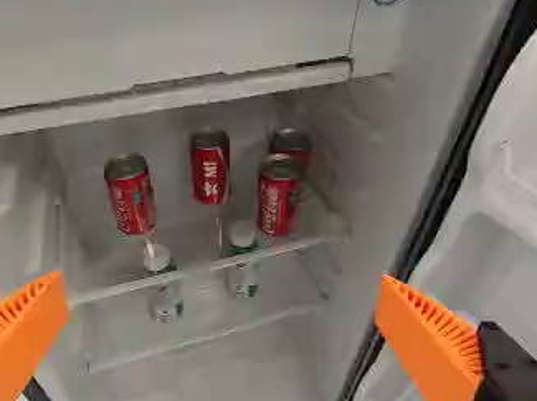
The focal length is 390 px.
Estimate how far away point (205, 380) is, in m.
0.73
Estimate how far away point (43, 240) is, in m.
0.46
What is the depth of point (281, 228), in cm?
53.9
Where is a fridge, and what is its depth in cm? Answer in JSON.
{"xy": [498, 47], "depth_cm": 30.1}
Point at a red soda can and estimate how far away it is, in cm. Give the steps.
Position in the image: (281, 170)
Edge pixels: (272, 235), (283, 153)
Span in the image = sqrt((283 - 272)**2 + (235 - 153)**2) = 83 px
Actual span ~ 11.4 cm
Depth = focal length * actual span / span in the image = 390 * 11.4 / 83 = 53.6 cm
